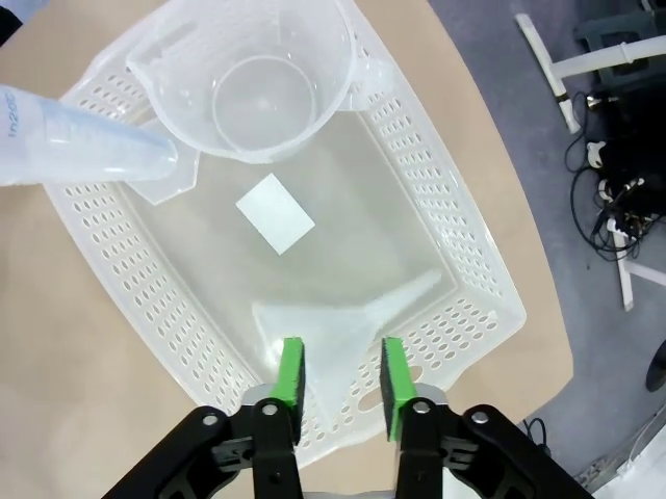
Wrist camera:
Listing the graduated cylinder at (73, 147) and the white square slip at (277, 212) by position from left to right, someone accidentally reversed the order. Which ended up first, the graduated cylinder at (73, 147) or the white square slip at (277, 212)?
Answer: the white square slip
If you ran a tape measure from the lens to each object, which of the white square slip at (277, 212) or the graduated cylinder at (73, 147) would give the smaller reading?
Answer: the graduated cylinder
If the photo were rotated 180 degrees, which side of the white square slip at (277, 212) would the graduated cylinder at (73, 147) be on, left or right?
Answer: right
